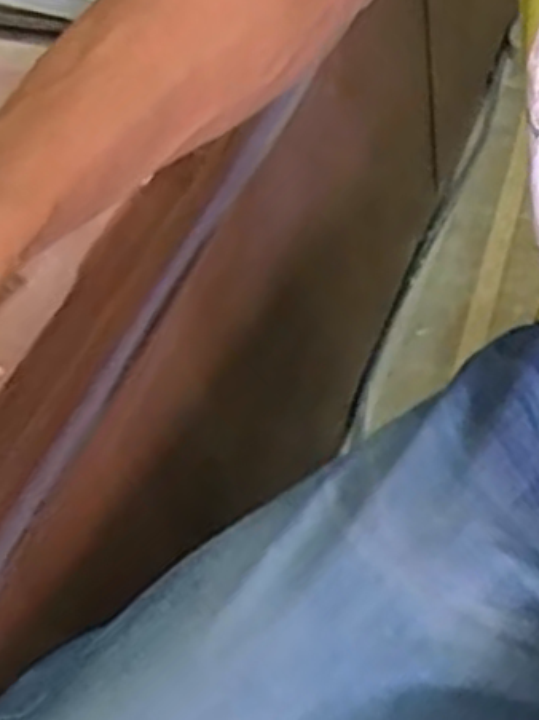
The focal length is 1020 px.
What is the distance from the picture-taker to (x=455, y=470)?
1.388ft

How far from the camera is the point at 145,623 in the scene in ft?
1.339

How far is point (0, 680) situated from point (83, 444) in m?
0.093

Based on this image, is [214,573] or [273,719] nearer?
[273,719]

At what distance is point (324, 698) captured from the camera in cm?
37.6

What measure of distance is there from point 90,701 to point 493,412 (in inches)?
7.48

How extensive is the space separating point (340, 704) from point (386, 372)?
0.528m

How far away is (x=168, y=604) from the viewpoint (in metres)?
0.412

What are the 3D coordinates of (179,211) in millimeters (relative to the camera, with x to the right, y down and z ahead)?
(-42, -70, 481)

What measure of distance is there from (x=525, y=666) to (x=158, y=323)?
218 millimetres

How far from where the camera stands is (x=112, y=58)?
0.339 m

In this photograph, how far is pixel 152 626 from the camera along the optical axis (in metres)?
0.403

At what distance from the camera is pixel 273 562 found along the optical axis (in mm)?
403

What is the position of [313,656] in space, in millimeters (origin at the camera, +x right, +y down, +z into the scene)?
(17, 102, 382)

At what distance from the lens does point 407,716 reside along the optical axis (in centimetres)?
38.1

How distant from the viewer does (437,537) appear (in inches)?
16.02

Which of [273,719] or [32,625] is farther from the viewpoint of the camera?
[32,625]

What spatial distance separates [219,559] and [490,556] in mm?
105

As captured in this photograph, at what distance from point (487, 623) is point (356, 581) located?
5.1cm

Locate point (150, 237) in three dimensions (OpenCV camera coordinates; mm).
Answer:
(-53, -56, 468)
